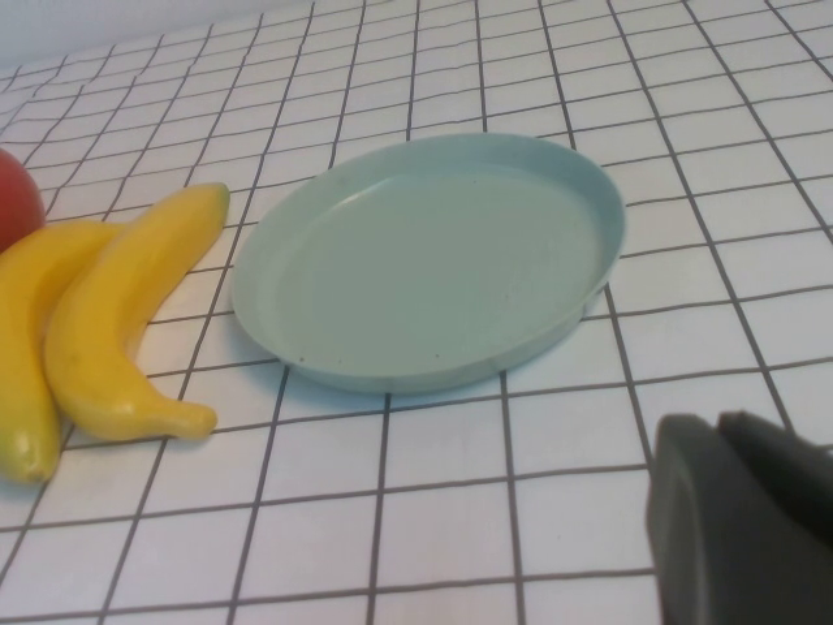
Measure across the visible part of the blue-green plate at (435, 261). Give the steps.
True size ≈ 19.4 cm
Edge pixels: (235, 309), (624, 219)
Size in pixels = sqrt((624 - 235)^2 + (309 - 219)^2) = 399 px
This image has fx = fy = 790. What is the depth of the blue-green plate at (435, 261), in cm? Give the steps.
Depth = focal length * true size / size in pixels = 790 * 19.4 / 399 = 38.4 cm
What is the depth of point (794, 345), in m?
0.319
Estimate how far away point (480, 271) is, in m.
0.393
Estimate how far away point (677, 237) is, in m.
0.386
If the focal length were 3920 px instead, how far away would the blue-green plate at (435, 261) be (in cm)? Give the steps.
Depth = focal length * true size / size in pixels = 3920 * 19.4 / 399 = 190.6 cm
